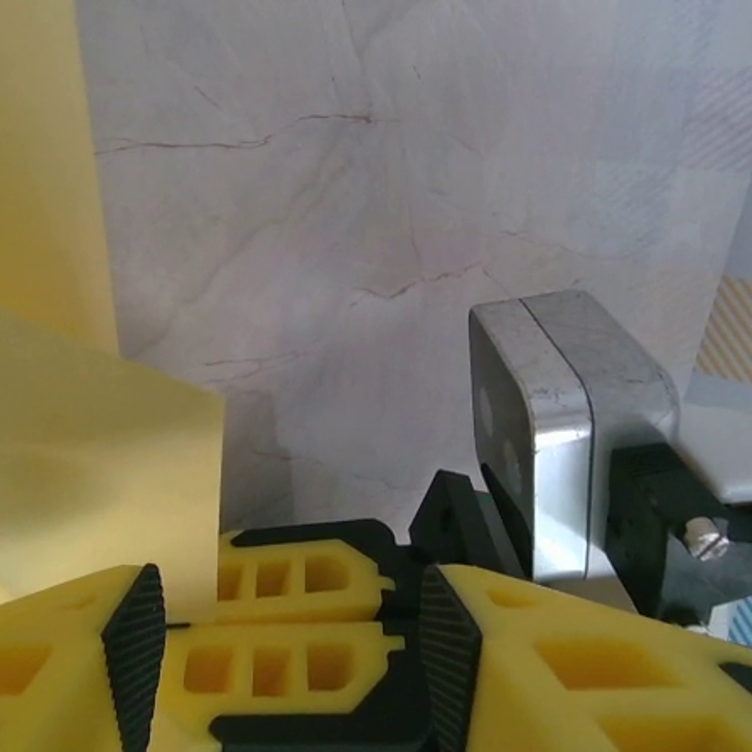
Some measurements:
The in-plane displacement between the gripper axis and the yellow paper at (x=61, y=461) amounts to 3.5 cm to the left and 1.2 cm up.
In the gripper's forward direction, the gap from the tips to the yellow paper at (x=61, y=461) measures 1.6 cm.
